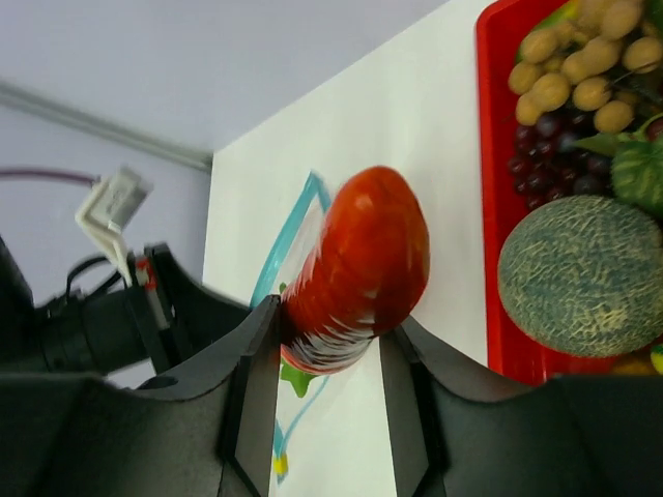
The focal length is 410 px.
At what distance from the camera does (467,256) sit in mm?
450

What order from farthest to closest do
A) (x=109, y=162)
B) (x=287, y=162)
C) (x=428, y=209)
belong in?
(x=109, y=162) > (x=287, y=162) > (x=428, y=209)

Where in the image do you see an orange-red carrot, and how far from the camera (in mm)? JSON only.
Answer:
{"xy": [363, 260], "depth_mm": 80}

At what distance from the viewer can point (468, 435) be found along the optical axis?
0.050 metres

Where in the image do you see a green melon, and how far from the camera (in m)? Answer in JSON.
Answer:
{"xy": [585, 273], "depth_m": 0.256}

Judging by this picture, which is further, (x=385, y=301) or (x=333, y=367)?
(x=333, y=367)

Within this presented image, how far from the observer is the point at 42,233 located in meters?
0.724

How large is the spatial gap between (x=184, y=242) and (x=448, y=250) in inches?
25.57

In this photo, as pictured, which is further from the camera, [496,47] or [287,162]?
[287,162]

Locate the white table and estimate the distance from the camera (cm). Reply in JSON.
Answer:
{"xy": [414, 115], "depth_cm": 54.1}

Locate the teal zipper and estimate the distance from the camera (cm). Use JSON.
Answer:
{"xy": [285, 233], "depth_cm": 68.6}

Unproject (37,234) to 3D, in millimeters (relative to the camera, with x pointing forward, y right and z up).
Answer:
(718, -533, 33)

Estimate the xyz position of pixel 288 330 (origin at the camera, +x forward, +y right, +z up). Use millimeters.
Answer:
(135, -16, -26)

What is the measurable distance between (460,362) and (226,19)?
0.622 meters

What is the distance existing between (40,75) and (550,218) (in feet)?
2.652

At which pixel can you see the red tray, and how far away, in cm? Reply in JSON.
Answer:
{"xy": [496, 207], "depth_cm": 35.7}

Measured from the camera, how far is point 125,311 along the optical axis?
27.1 cm

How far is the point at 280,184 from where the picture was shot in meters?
0.737

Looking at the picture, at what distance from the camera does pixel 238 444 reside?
0.242ft

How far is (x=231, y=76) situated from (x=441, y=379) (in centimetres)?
71.7

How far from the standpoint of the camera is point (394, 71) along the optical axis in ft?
1.910

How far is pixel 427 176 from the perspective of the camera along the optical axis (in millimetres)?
510
